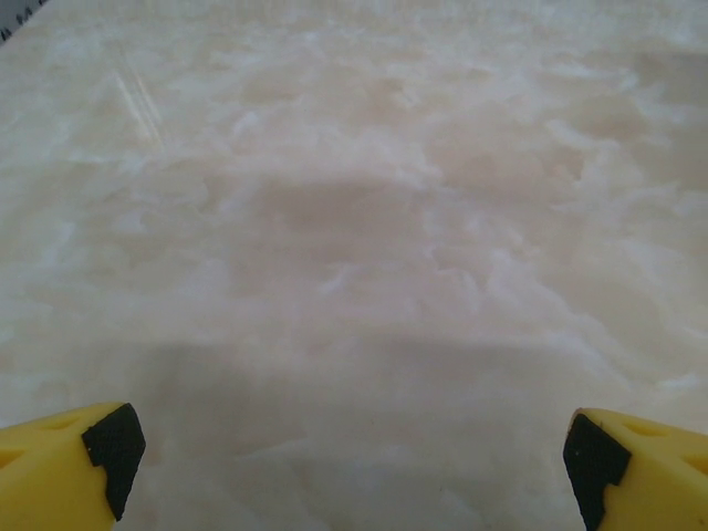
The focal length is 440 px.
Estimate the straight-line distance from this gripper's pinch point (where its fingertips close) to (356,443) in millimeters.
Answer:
41

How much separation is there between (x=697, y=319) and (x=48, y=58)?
1.166 ft

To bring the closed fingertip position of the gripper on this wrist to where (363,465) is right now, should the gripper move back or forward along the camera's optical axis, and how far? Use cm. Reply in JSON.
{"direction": "forward", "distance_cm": 3.4}

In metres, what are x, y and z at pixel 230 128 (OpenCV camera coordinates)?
(-0.058, -0.070, 0.217)

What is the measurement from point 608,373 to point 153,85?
10.16 inches

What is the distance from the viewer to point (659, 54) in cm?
24.2

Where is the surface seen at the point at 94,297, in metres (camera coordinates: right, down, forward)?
(-0.095, 0.011, 0.163)

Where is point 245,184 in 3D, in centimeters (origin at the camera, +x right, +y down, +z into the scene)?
(-4.5, -3.8, 19.5)

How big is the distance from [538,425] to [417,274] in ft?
0.211

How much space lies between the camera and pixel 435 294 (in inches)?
6.27

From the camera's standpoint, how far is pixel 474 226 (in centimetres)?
17.7

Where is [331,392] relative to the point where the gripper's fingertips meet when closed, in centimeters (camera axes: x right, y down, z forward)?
(-0.6, 0.5, 4.6)

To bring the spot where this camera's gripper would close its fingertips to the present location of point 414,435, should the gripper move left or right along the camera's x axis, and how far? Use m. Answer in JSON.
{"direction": "right", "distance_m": 0.020}

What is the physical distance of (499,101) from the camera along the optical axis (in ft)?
0.730

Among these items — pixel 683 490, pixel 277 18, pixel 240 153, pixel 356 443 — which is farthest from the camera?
pixel 277 18

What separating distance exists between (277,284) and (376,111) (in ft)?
0.366

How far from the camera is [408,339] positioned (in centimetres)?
15.0

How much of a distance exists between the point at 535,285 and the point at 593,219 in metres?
0.044

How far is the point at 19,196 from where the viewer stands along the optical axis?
19.5 cm

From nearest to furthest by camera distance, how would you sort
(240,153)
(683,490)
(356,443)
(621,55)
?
1. (683,490)
2. (356,443)
3. (240,153)
4. (621,55)

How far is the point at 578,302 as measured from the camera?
0.510 ft

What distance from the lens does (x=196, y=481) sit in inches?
4.97

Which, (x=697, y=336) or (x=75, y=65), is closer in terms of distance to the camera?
(x=697, y=336)

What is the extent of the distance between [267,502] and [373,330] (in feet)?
0.205

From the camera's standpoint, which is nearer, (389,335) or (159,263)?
(389,335)

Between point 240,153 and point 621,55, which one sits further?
point 621,55

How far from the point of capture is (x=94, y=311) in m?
0.160
